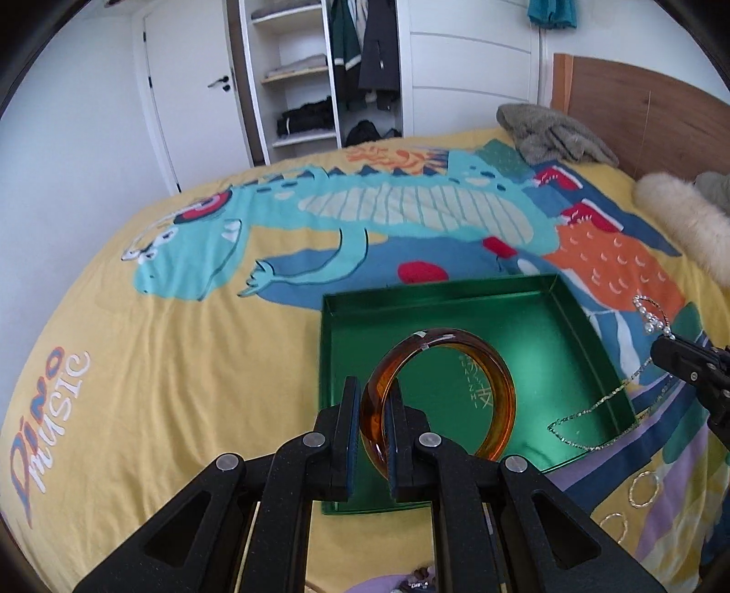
Q1. Distance, the green tray seen at (589, 329) to the bedspread seen at (181, 364)? A rough figure will do. Use a full sentence.
A1. Measured in 3D, the distance from the green tray seen at (589, 329) to the bedspread seen at (181, 364) is 0.49 metres.

Q2. does the green tray seen at (589, 329) sit closer to the lens than the surface at (205, 344) does
Return a boolean.
A2. true

Q3. How far back from the lens is the bedspread seen at (181, 364)? A rough figure will do. Use a full sentence.
A3. The bedspread seen at (181, 364) is at a depth of 0.29 metres.

